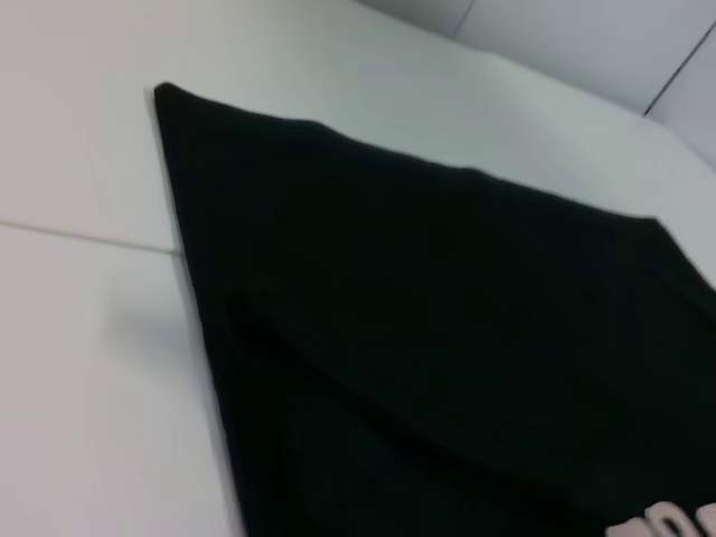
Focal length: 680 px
Which object lies further away from the lens, point <188, 281> or point <450, 316>? point <450, 316>
How far back from the lens is the shirt at <449, 335>? A rough figure will do. ~395mm
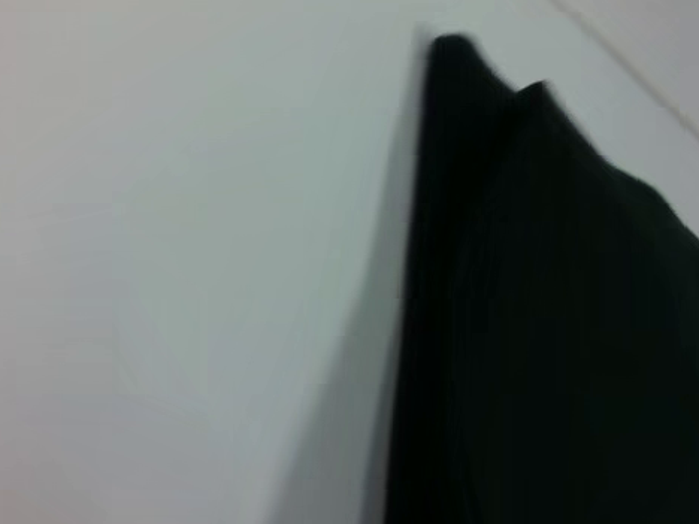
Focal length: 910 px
Which object lies further away from the lens, point <393, 479> or point <407, 61>? point <407, 61>
How far back from the lens is point <268, 390>? A rough figure will do. ~205mm
